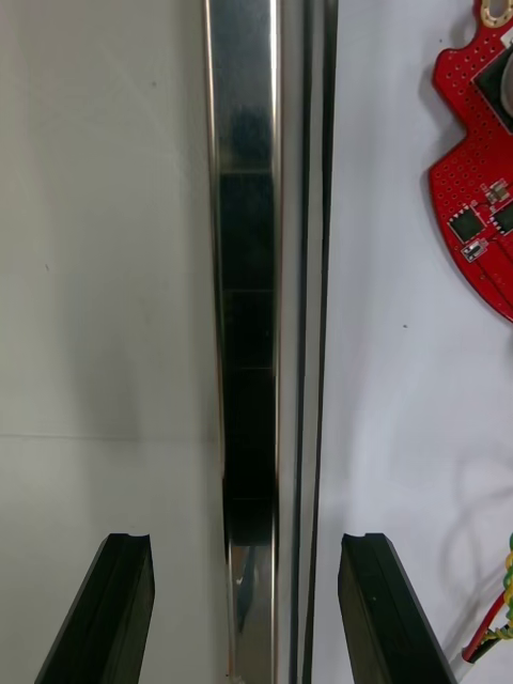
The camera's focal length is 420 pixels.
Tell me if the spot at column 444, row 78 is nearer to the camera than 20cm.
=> Yes.
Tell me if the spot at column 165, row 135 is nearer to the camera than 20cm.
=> Yes.
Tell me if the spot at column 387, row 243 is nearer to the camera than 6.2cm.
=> No.
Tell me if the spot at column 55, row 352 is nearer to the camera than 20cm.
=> Yes.
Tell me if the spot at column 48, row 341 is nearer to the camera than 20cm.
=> Yes.
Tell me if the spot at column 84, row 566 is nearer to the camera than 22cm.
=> Yes.
